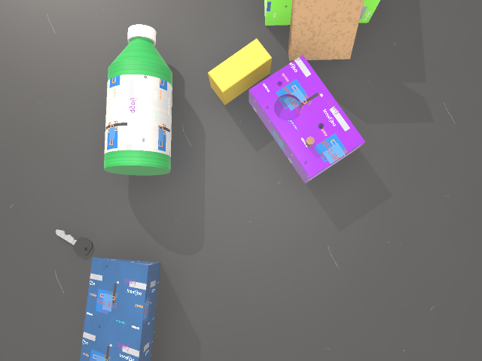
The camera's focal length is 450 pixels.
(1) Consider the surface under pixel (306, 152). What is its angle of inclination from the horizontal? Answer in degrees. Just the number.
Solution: 0
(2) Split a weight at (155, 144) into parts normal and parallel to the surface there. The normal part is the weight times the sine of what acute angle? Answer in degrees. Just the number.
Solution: 46
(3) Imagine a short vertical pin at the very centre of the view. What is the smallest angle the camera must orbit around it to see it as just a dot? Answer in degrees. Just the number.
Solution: 8
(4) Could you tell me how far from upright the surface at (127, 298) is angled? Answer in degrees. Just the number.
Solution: 51
